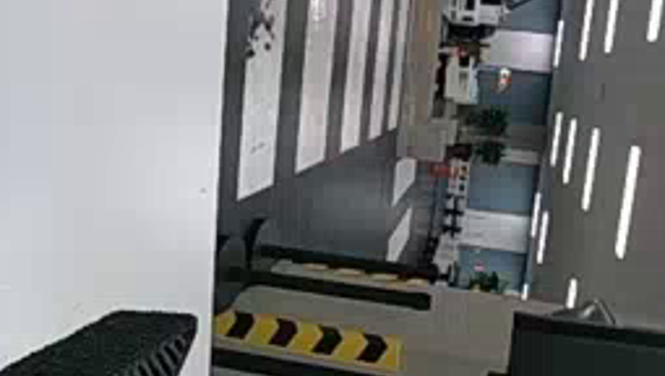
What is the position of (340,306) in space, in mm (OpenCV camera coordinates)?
(45, 528, 2602)

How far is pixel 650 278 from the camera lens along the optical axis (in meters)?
4.92

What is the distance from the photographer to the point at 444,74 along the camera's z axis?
889.3cm

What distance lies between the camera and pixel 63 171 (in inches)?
16.51

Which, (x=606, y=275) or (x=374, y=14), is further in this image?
(x=606, y=275)

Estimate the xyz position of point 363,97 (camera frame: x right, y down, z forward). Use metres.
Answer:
(0.265, -0.740, 4.606)

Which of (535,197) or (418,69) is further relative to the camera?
(535,197)

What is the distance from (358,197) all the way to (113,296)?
4.44m

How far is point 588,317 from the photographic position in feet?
5.33

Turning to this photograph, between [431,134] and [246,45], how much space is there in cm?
456.6

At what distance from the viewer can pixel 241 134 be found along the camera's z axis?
2485mm

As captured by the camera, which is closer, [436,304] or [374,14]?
[436,304]

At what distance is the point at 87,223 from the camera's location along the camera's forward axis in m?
0.45

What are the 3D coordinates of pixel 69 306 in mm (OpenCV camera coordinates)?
(-190, 85, 447)

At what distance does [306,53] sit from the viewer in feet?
10.19

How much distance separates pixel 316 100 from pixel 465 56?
20.158ft

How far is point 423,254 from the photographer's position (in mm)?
11180

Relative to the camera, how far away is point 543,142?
412.13 inches

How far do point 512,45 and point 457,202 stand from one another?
3211mm

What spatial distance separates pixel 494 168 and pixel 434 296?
27.449 ft

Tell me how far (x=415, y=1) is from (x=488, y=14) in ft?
10.18

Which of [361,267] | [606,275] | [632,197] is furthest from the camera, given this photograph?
[606,275]

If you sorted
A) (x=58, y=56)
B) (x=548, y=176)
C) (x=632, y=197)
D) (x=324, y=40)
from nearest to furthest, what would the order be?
(x=58, y=56)
(x=324, y=40)
(x=632, y=197)
(x=548, y=176)
